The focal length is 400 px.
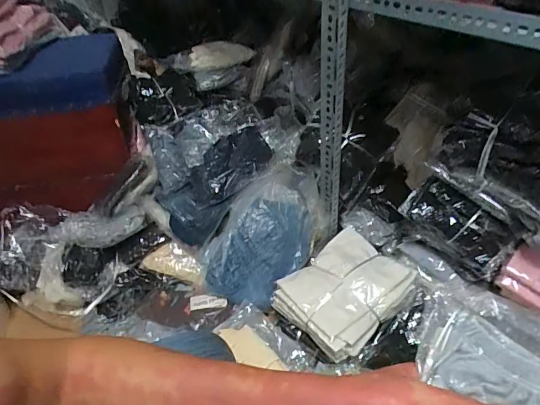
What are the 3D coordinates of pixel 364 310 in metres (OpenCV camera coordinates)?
(0.208, 0.237, 0.881)

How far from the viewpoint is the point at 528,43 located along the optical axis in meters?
0.531

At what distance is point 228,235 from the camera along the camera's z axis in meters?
1.011

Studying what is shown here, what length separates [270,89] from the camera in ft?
4.130

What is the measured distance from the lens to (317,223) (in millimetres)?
1047

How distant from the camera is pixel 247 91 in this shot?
1309 mm

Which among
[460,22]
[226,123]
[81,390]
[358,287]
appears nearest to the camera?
[81,390]

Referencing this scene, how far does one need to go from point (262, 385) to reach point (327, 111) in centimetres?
66.4

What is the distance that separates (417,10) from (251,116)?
0.624 metres

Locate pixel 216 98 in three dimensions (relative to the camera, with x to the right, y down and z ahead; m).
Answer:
(-0.167, -0.321, 1.240)

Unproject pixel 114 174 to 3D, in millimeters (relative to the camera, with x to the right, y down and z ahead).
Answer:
(-499, -90, 1288)

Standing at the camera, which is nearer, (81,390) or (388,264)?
(81,390)

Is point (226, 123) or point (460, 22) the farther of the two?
point (226, 123)

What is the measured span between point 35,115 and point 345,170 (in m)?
0.888

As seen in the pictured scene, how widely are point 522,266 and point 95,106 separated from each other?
116.3 cm

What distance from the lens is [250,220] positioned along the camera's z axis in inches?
40.45

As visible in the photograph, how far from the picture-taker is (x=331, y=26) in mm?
745

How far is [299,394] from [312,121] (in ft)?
2.534

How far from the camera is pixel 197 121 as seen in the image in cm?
122.8

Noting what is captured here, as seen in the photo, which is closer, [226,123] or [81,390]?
[81,390]

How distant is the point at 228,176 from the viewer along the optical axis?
107.7 cm

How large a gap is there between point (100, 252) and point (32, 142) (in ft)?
1.426

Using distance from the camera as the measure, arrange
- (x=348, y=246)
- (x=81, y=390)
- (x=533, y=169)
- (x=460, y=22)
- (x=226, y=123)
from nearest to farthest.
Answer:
(x=81, y=390), (x=460, y=22), (x=533, y=169), (x=348, y=246), (x=226, y=123)
